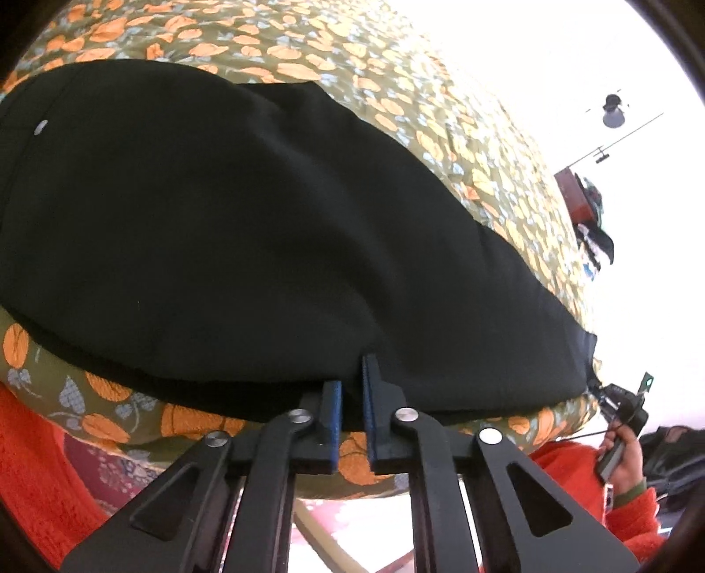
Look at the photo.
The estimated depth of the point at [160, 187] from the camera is 11 cm.
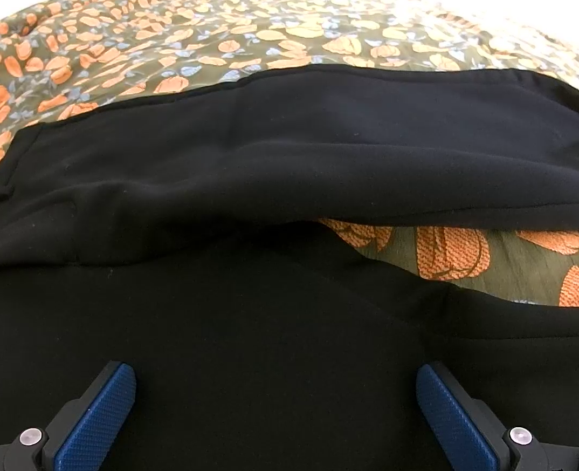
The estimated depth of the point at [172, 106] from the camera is 24 cm.
